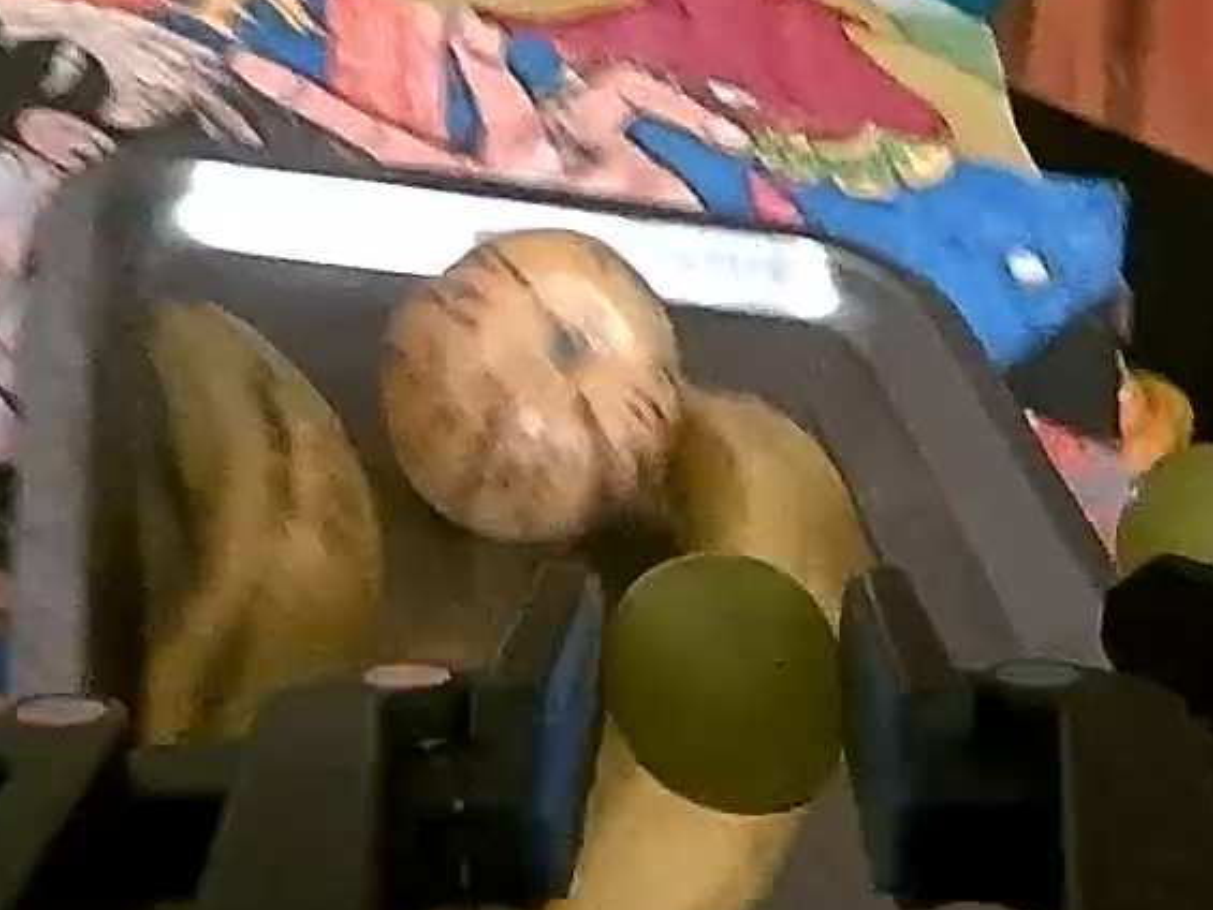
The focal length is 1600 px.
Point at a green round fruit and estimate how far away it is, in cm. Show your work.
Pixel: (722, 649)
Edges: (722, 554), (722, 810)
Apparent size = 810 - 554 = 256 px
Real size: about 2.5 cm
Distance = focal length * real size / apparent size = 1600 * 2.5 / 256 = 15.6 cm
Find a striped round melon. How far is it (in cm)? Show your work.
Pixel: (531, 378)
Edges: (531, 232), (531, 539)
Apparent size = 539 - 232 = 307 px
Real size: about 5.0 cm
Distance = focal length * real size / apparent size = 1600 * 5.0 / 307 = 26.1 cm
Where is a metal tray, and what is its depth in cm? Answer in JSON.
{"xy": [840, 340], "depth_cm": 36.7}
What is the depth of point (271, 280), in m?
0.314
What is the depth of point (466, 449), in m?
0.252
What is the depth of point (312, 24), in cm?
38.5
